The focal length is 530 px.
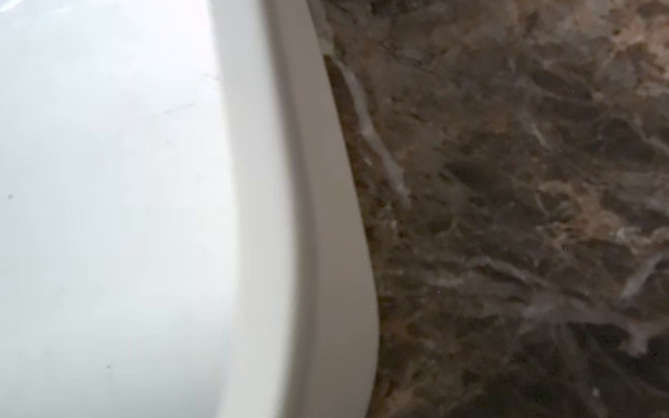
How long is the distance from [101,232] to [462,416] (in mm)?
92

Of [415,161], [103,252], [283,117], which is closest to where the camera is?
[283,117]

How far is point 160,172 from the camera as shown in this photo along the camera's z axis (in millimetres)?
138

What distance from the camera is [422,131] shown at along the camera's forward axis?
120mm

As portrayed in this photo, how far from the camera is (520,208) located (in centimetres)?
10.7

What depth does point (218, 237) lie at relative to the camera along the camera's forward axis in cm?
12.8

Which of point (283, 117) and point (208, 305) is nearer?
point (283, 117)

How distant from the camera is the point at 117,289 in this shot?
0.135 metres

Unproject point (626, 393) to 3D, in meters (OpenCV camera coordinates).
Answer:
(0.055, 0.033, 0.091)

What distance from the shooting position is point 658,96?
101mm

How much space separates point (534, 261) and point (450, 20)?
5.7cm

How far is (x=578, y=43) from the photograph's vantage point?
110mm

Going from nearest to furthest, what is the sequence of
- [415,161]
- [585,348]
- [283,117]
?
[283,117]
[585,348]
[415,161]

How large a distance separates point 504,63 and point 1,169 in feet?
0.411

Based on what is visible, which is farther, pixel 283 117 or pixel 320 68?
pixel 320 68

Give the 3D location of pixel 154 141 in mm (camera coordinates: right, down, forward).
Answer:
(-40, -15, 141)

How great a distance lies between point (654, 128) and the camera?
100 millimetres

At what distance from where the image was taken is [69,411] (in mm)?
133

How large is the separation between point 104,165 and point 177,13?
3.9cm

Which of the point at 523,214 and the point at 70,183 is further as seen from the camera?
the point at 70,183

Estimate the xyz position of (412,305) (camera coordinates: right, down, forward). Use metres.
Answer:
(0.017, 0.019, 0.112)

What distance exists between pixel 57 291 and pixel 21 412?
25 millimetres
